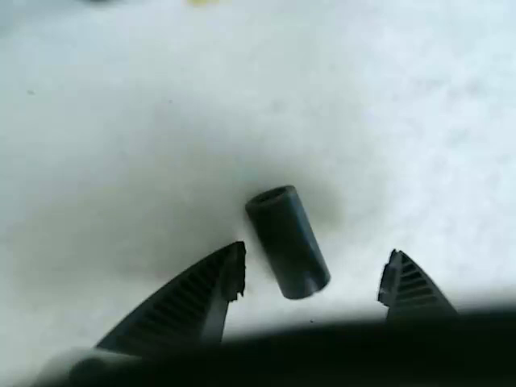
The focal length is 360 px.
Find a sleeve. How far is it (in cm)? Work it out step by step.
Pixel: (288, 243)
Opposite edges: (267, 191), (312, 294)
Apparent size = √((312 - 267)² + (294 - 191)²) = 112 px
Real size ≈ 3.7 cm
Depth = focal length × real size / apparent size = 360 × 3.7 / 112 = 11.9 cm
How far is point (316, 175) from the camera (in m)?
0.133
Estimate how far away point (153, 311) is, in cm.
9.3
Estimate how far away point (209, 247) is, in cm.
12.2
